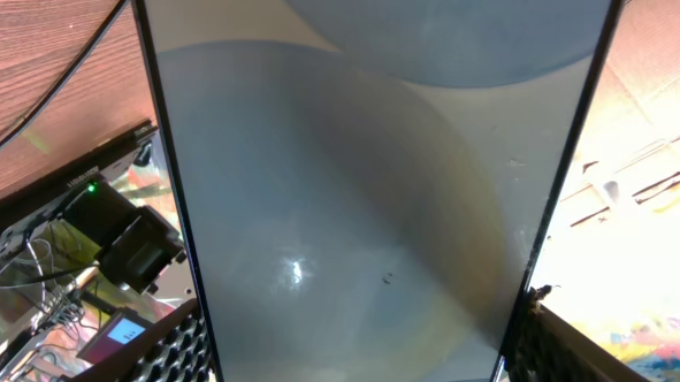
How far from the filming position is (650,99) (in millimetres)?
724

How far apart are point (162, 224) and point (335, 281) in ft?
1.35

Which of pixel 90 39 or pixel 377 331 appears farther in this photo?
pixel 90 39

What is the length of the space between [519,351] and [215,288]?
0.07 metres

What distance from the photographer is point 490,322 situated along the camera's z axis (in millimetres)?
88

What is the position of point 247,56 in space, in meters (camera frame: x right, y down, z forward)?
(-0.016, -0.023, 0.064)

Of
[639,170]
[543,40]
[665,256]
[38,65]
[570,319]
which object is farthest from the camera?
[570,319]

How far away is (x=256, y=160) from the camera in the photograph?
0.238 ft

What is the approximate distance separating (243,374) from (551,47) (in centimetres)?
9.9

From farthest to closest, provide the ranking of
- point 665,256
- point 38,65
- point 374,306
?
1. point 665,256
2. point 38,65
3. point 374,306

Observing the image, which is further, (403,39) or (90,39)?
(90,39)

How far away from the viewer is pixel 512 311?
0.09 m

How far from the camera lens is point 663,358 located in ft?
3.38

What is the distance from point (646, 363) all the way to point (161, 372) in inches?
55.79

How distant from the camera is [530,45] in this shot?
6.2 centimetres

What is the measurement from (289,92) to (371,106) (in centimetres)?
1.5

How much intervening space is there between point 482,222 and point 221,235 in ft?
0.18

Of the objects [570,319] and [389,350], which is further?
[570,319]

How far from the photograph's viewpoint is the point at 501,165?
7.1 centimetres

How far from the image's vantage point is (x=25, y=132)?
1.053ft

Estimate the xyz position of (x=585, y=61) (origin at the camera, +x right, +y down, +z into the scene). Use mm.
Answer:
(42, -22, 62)

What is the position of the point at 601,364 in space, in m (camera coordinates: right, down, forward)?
(0.046, 0.031, 0.065)

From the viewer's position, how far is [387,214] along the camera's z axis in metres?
0.08
